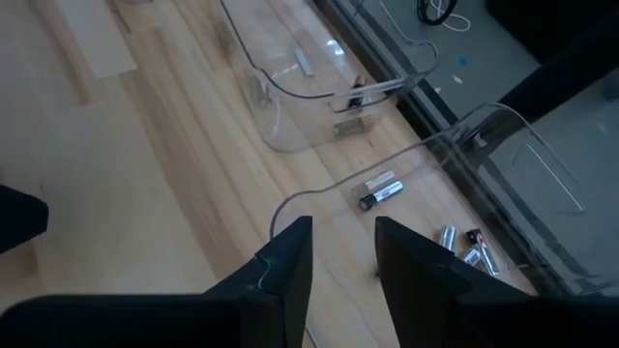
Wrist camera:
(1) Relative to the camera, is the surface at (162, 230) nearer than the surface at (59, 49)?
Solution: Yes.
(2) Find the distance between the surface at (330, 68) and the camera. Roughly is fine.
Solution: Around 39 centimeters.
(3) From the camera's viewpoint, is the surface at (100, 273) closer in than the surface at (403, 249)?
Solution: No.
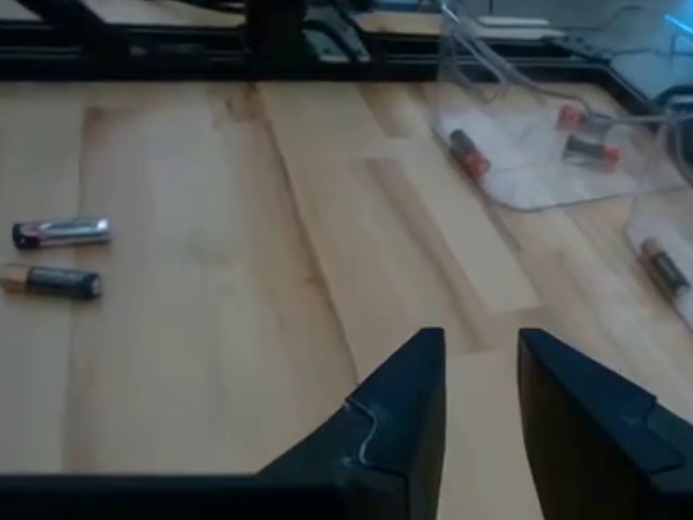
(4) Find the distance between the surface at (266, 71) and the camera. Roughly is fine.
Solution: Around 55 centimeters.
